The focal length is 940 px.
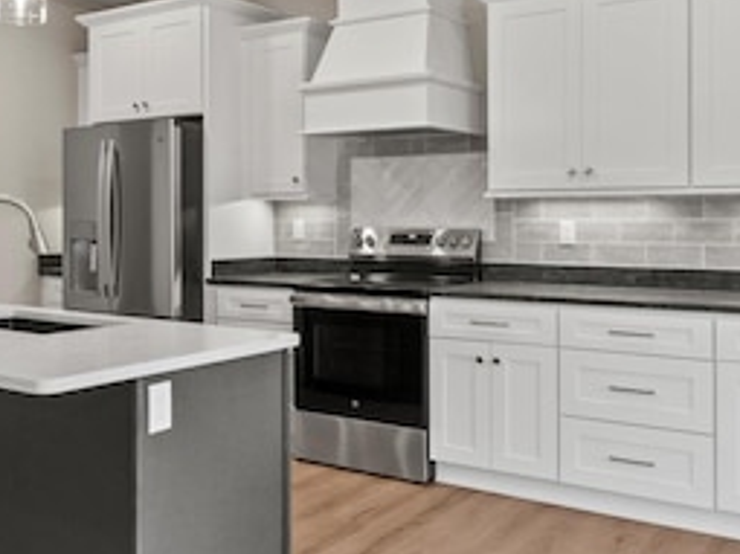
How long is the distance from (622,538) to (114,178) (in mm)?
3058

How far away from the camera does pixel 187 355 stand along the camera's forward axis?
7.22 feet

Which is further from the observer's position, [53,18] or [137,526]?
[53,18]

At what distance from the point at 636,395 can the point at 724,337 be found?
40 centimetres

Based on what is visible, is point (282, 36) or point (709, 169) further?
point (282, 36)

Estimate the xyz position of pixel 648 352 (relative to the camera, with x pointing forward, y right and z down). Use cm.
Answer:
(370, 105, 28)

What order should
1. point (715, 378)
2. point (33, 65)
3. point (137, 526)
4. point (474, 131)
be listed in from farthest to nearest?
1. point (33, 65)
2. point (474, 131)
3. point (715, 378)
4. point (137, 526)

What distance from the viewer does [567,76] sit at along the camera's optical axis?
13.6 feet

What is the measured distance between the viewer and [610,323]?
378 cm

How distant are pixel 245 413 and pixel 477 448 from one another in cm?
180

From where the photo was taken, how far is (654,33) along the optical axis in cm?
394

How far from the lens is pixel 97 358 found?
2135 mm

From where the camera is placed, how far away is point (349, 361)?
4420mm

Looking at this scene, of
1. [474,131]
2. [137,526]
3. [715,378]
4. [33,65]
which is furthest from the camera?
[33,65]

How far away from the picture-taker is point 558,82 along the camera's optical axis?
4.18 meters

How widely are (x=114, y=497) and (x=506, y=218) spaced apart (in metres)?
2.90

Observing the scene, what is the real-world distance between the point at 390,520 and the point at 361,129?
6.11 ft

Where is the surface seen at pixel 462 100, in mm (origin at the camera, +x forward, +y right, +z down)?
(4637, 450, -883)

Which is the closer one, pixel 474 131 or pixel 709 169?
pixel 709 169

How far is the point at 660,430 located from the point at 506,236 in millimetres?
1339

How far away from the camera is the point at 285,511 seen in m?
2.70

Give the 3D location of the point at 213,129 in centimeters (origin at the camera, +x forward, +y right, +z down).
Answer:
(492, -85, -80)

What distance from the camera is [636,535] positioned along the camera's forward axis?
3690mm
